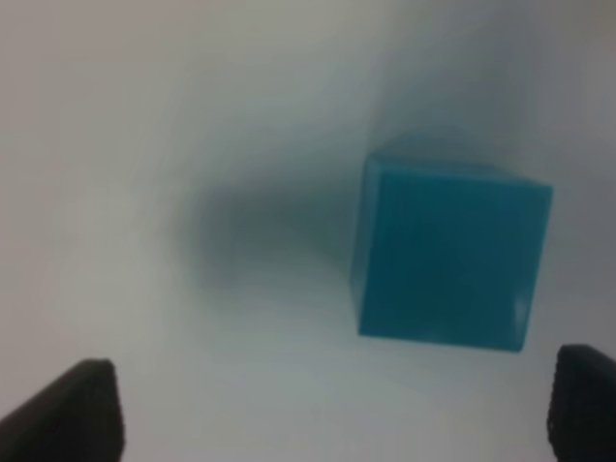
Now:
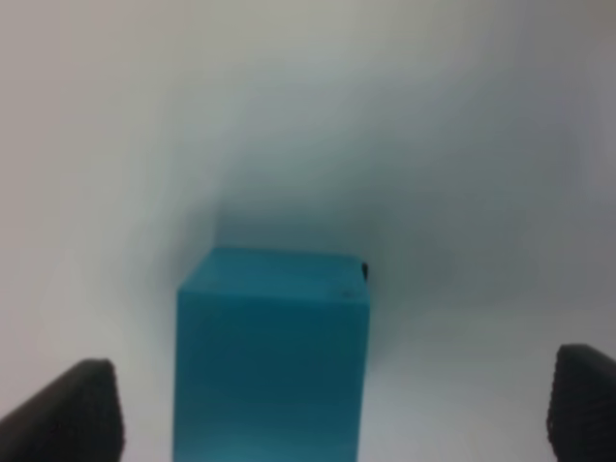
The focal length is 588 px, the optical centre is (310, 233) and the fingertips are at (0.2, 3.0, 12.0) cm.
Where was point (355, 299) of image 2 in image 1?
[537, 184]
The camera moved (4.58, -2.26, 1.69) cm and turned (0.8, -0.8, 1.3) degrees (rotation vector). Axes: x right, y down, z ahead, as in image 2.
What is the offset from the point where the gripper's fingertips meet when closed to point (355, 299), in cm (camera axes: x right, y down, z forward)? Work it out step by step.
Same point in image 1: (537, 184)
Lens distortion: small
With the camera's turn undone = (537, 184) rotated by (-0.8, 0.8, -1.3) degrees = (545, 187)
Shift in x = 545 - 355 = 190 px
Pixels from centre = 545 - 310 = 235 px
Depth = (focal length * move right - pixels from centre * move ahead) / shift = (588 * 4.58 - 235 * 1.69) / 190 = (2693.04 - 397.15) / 190 = 2295.89 / 190 = 12.1 cm
Right of the camera = (x - centre x) * depth / focal length = (355 - 310) * 12.1 / 588 = 0.9 cm
Down from the camera = (y - centre y) * depth / focal length = (299 - 233) * 12.1 / 588 = 1.4 cm
From the fingertips = (right, down, depth) - fingertips = (0.9, 1.4, 12.1) - (0.2, 3.0, 12.0) = (0.7, -1.6, 0.1) cm
Between the fingers? maybe
